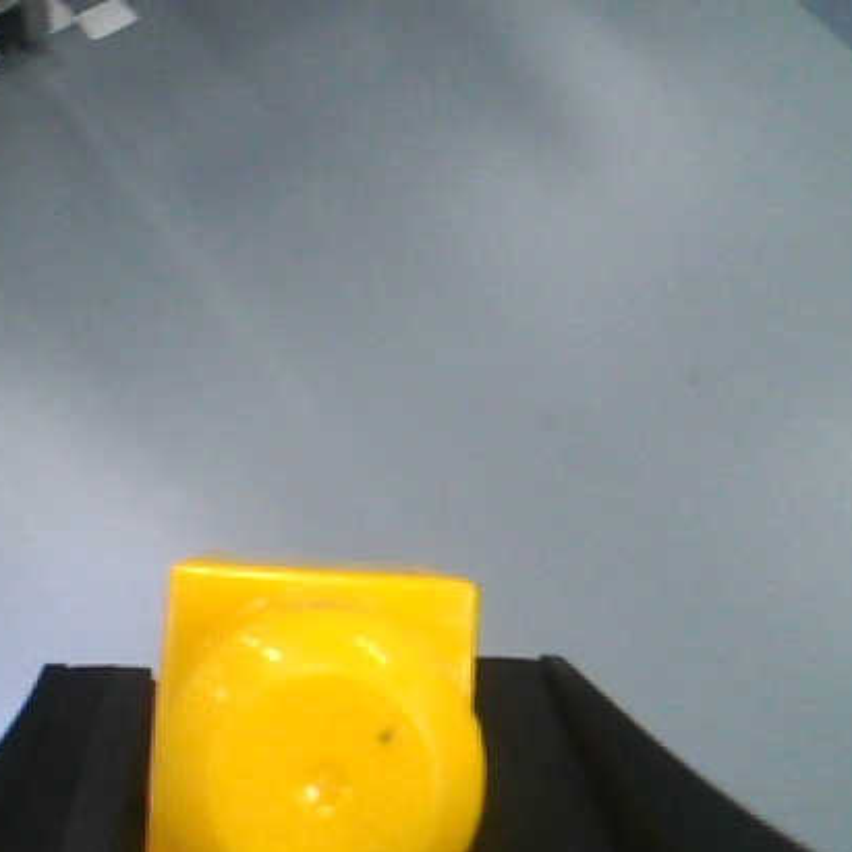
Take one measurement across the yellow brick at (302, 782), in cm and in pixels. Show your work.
Physical size ≈ 3.5 cm
Edge pixels: (151, 776), (484, 790)
Size in the image = √((484 − 151)² + (790 − 776)²) = 333 px
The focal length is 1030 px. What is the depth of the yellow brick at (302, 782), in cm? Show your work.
Distance from the camera = focal length × physical size / size in the image = 1030 × 3.5 / 333 = 10.8 cm
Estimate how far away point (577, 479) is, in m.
1.258
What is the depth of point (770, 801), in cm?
114.2
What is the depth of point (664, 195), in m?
1.441
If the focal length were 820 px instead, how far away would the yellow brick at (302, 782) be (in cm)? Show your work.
Distance from the camera = focal length × physical size / size in the image = 820 × 3.5 / 333 = 8.6 cm
